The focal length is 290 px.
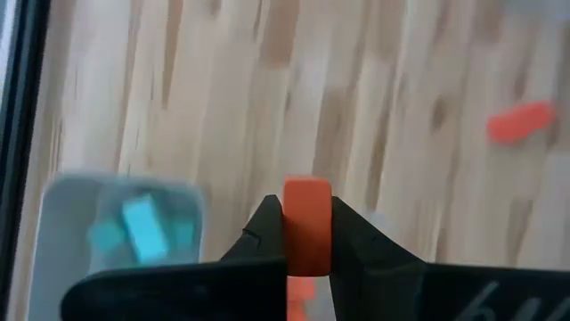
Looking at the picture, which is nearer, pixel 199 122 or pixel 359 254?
pixel 359 254

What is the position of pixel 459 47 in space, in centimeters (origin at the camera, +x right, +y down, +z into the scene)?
(22.3, -14.9, 37.0)

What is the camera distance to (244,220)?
13.60 inches

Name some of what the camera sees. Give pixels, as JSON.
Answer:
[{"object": "upright red-orange rectangular block", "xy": [307, 226]}]

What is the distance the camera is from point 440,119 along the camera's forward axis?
368mm

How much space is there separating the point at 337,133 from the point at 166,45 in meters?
0.227

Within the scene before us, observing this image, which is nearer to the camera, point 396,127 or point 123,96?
point 123,96

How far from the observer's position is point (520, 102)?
1.241ft

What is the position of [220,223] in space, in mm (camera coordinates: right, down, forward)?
(-79, 72, 342)

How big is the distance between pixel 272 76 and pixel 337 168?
137 millimetres

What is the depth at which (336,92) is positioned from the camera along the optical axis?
355mm

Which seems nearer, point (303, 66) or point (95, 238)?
point (95, 238)

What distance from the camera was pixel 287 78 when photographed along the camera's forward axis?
1.145 ft

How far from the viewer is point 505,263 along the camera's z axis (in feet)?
1.242

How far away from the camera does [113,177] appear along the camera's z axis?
0.320 m

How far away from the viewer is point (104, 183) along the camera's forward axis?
1.026 feet

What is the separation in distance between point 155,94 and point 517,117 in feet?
1.422

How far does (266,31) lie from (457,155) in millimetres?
287
